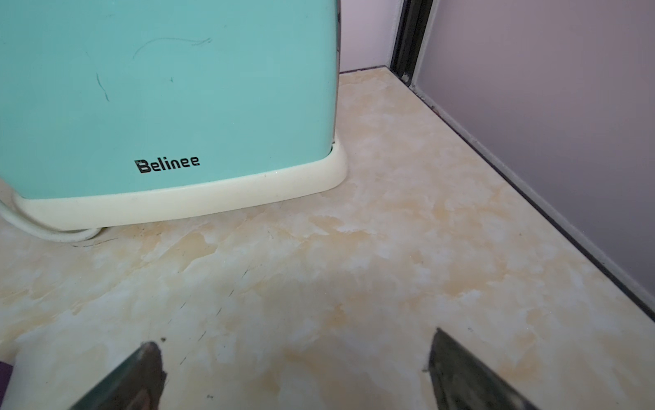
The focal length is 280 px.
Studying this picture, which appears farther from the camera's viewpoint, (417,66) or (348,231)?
(417,66)

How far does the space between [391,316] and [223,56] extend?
0.19 metres

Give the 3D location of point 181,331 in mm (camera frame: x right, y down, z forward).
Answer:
(-99, 79, 180)

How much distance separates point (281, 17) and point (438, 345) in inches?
6.38

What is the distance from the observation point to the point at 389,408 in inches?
6.47

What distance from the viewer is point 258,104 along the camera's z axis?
7.00 inches

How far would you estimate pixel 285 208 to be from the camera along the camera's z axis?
25.3 centimetres

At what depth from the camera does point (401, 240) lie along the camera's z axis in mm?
241

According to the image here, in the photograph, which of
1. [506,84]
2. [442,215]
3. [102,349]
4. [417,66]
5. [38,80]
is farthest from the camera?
[417,66]

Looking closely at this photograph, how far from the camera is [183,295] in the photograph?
0.20 meters

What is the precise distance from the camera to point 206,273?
207 mm

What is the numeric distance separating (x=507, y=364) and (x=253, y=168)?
20.5 cm

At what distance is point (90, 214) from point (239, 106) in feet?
0.48

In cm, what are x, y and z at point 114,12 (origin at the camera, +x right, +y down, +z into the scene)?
(-10.8, -9.1, 12.7)

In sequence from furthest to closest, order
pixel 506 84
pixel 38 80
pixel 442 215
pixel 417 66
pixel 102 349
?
pixel 417 66
pixel 506 84
pixel 442 215
pixel 102 349
pixel 38 80

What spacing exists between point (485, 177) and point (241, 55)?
256 millimetres

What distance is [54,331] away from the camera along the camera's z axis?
0.561ft

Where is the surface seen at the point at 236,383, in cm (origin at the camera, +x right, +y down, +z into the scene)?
(-5.5, 10.0, 16.4)

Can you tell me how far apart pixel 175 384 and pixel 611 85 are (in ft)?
1.27

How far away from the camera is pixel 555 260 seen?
238 millimetres

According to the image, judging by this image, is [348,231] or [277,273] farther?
[348,231]

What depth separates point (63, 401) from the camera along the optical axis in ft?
0.49

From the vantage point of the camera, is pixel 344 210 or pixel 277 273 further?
pixel 344 210
